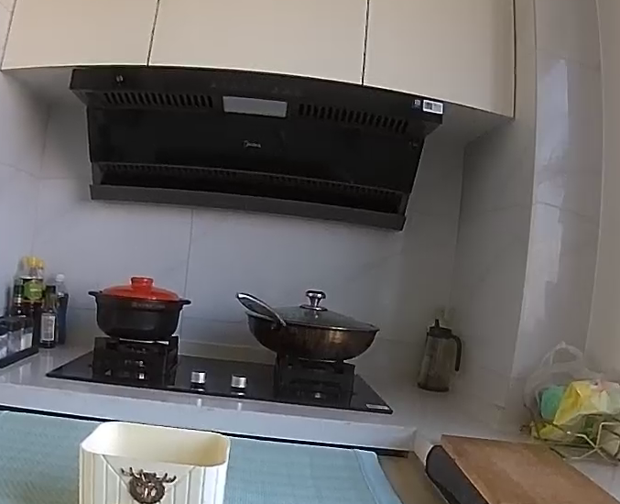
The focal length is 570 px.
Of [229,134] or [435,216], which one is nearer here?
[229,134]

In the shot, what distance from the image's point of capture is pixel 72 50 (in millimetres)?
1225

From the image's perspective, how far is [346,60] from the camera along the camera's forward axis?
1.28 metres

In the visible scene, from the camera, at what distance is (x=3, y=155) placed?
4.244 feet

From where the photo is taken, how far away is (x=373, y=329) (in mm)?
1299

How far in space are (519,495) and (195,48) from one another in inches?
44.42

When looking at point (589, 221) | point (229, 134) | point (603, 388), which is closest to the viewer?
point (603, 388)

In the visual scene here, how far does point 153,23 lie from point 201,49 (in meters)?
0.14

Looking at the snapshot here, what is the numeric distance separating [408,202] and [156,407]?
98.6 centimetres

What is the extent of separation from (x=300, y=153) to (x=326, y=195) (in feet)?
0.47

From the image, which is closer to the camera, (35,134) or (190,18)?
(190,18)

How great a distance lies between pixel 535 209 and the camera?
1.19 meters

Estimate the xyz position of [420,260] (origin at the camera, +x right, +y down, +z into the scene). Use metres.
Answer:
(0.329, 0.018, 1.661)

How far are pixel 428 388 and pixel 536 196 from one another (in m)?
0.63

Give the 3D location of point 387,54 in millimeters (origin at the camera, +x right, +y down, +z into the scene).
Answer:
(191, -480, 1292)

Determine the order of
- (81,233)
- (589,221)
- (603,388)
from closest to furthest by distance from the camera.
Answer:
(603,388) → (589,221) → (81,233)

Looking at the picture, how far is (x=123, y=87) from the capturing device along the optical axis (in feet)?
4.09

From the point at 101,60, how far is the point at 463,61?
0.86 metres

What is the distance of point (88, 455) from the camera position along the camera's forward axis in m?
0.53

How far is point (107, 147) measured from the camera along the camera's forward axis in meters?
1.44

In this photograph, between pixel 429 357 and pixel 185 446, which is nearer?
pixel 185 446

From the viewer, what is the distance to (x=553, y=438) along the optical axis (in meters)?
1.01

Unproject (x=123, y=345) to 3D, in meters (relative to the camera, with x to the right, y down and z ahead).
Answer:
(-0.444, 0.213, 1.275)
